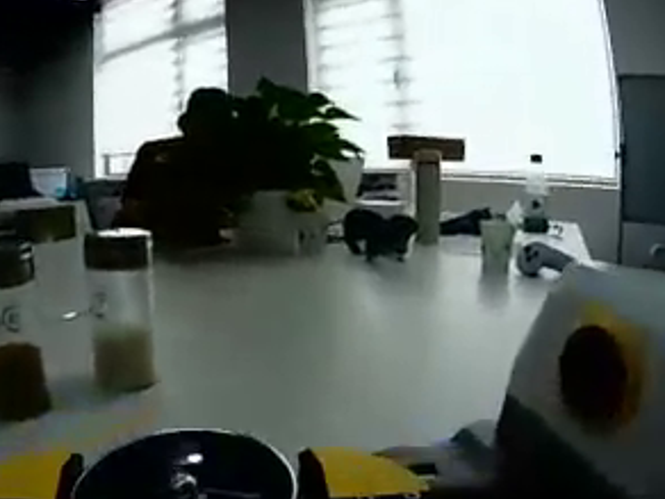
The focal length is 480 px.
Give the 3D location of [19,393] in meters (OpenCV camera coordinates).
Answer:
(-0.205, 0.101, 0.262)

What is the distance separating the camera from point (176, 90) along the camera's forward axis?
3396 millimetres

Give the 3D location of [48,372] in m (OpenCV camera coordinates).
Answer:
(-0.236, 0.109, 0.347)

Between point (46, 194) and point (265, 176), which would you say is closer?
point (265, 176)

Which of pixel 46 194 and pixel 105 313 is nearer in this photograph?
pixel 105 313

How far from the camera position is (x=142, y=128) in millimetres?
3641

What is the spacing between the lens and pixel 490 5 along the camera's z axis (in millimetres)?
2192

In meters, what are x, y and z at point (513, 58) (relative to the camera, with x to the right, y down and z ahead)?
(0.975, -0.932, 2.196)

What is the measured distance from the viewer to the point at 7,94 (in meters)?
4.240

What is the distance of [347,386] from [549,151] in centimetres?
220.0

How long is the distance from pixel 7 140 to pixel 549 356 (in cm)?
561.3

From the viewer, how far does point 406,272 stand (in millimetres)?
838

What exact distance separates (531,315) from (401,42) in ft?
7.388

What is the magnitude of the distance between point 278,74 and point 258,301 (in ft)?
8.217

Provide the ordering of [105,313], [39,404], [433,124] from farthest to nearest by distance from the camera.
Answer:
1. [433,124]
2. [105,313]
3. [39,404]

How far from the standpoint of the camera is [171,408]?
317mm

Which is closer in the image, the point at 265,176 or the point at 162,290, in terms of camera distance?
the point at 162,290

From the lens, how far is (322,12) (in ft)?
8.791

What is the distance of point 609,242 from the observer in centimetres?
207.3

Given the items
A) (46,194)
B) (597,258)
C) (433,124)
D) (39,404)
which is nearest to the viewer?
(39,404)

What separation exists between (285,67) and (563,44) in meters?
1.654

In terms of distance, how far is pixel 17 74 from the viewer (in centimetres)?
431.6

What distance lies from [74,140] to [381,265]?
422.6 centimetres
